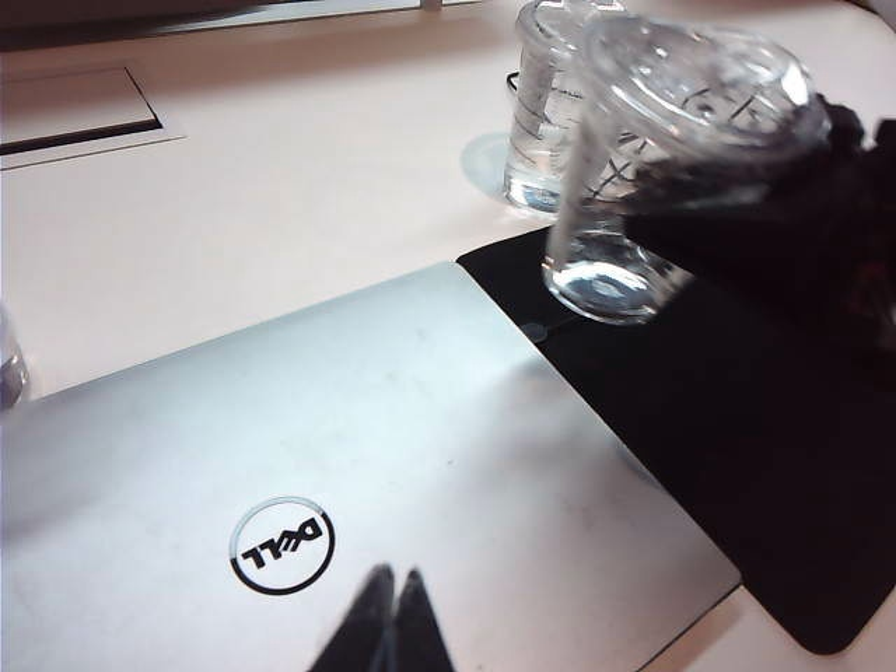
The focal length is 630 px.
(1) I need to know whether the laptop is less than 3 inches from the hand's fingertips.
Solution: No
